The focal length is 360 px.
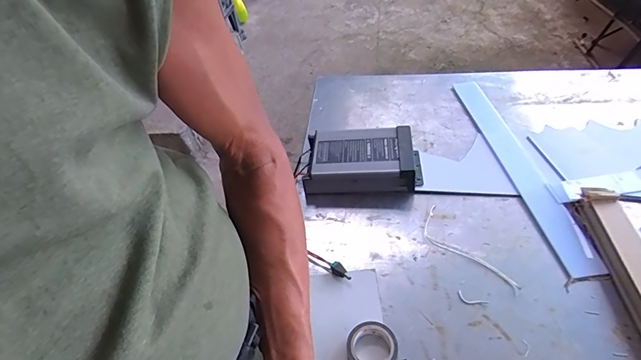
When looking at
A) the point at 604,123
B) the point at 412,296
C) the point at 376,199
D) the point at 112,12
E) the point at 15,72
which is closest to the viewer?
the point at 15,72

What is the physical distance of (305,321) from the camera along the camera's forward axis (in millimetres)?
315

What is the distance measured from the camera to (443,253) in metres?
0.504

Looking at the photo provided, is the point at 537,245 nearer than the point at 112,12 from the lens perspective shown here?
No

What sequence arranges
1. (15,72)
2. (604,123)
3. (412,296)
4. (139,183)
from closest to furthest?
(15,72) < (139,183) < (412,296) < (604,123)

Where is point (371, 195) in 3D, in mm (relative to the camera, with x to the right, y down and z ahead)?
(82, 25, 582)

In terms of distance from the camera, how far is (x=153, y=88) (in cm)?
23.2

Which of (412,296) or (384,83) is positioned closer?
(412,296)

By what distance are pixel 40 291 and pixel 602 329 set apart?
0.543 meters

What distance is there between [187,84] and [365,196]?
380mm

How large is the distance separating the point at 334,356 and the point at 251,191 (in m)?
0.227

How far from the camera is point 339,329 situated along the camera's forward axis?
44.1 cm

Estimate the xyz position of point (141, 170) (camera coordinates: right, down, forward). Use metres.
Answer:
(-0.119, -0.006, 0.246)

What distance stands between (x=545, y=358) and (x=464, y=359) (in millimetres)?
90

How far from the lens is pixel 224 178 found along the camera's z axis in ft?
1.208

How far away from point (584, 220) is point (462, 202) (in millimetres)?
166

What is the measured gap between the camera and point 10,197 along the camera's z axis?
0.506 ft

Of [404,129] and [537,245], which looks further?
[404,129]

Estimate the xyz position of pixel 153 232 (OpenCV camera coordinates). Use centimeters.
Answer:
(-10.7, 3.4, 23.4)

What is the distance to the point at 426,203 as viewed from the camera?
1.847 ft

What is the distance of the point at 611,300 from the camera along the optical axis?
43.5cm

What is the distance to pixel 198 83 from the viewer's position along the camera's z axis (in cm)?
25.5

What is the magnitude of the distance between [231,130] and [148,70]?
0.300 feet
